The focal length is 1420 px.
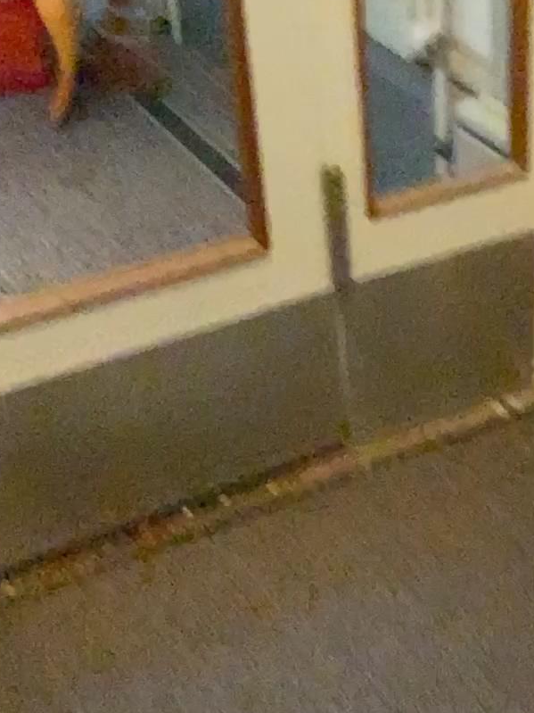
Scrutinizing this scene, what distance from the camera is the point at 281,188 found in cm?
211

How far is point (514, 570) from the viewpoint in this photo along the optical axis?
2.09 m

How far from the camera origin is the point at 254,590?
2.12 m

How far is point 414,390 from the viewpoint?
7.95ft

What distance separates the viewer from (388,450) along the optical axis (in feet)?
7.70

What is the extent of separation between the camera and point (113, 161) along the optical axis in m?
3.60

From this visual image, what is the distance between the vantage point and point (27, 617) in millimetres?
2129

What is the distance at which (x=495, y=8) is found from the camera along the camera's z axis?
2715 millimetres

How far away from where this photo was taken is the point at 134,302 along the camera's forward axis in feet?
6.95
